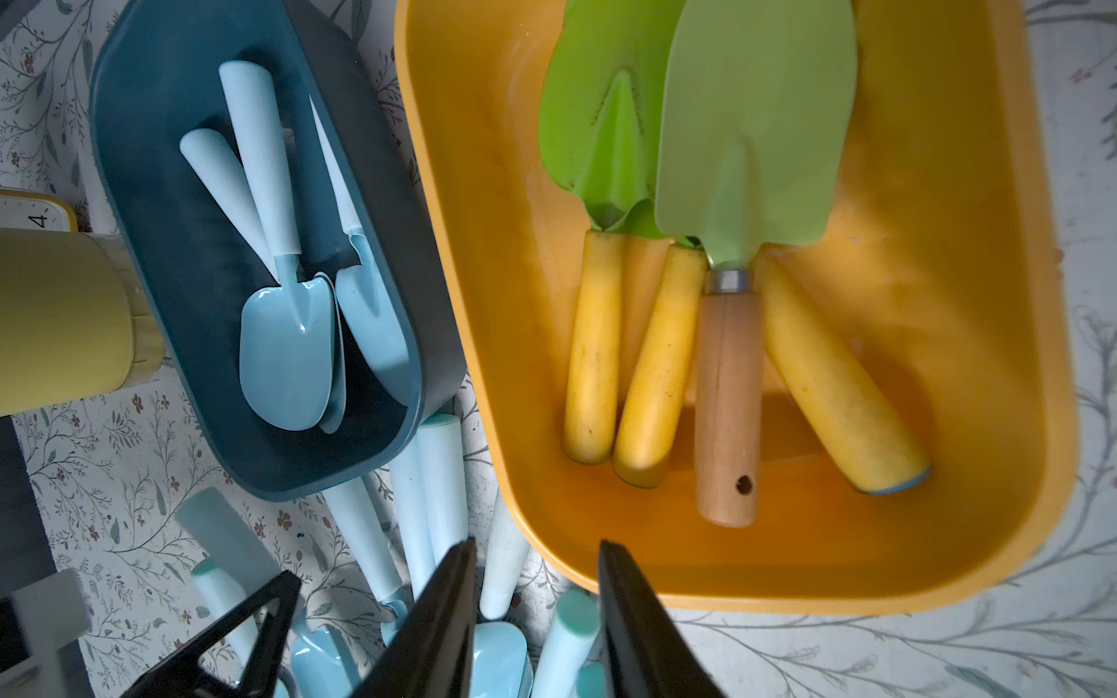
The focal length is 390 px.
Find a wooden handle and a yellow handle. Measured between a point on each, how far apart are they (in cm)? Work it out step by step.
Wooden handle: pixel (730, 316), depth ≈ 14.0 cm
Yellow handle: pixel (653, 403), depth ≈ 16.7 cm
Offset in the image plane ≈ 3.9 cm
Depth offset = 16.7 - 14.0 = 2.7 cm
Distance = √(offset in the image plane² + depth offset²) = √(3.9² + 2.7²) = 4.7 cm
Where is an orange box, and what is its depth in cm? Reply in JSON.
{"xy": [928, 272], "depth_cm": 12.8}
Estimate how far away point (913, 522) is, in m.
0.127
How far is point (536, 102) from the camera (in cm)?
19.0
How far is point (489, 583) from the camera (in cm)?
22.2
